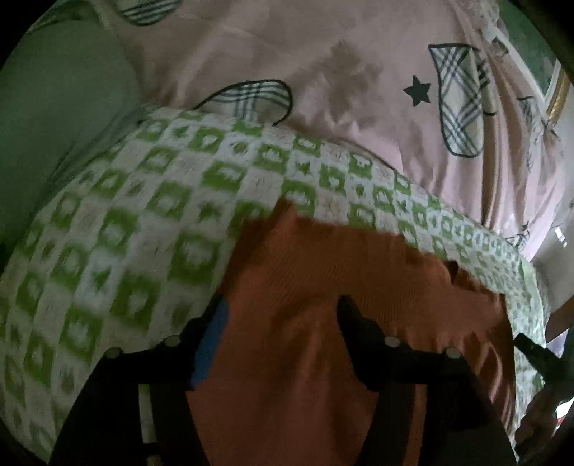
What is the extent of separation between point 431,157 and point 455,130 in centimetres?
6.6

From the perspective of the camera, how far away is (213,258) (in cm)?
17.9

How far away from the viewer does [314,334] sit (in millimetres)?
159

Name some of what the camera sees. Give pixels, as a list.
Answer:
- orange garment (361, 303)

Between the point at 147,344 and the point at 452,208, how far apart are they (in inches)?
19.96

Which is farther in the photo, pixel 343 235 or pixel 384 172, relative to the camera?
pixel 384 172

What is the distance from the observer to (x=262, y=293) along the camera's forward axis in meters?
0.167

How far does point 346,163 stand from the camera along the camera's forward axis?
28.7 centimetres

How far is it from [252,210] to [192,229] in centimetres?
6.0

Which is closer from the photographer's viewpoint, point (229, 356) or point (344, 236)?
point (229, 356)

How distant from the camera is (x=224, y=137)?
0.810ft

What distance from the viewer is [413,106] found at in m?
0.221

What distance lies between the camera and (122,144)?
20.6cm

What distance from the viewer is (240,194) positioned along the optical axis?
0.216m

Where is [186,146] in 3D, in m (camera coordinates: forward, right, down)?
(0.227, -0.113, -0.111)

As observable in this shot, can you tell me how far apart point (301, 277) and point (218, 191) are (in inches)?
4.57

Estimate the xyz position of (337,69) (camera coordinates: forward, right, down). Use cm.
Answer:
(20.3, 6.6, -20.7)

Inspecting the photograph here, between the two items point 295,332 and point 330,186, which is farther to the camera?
point 330,186
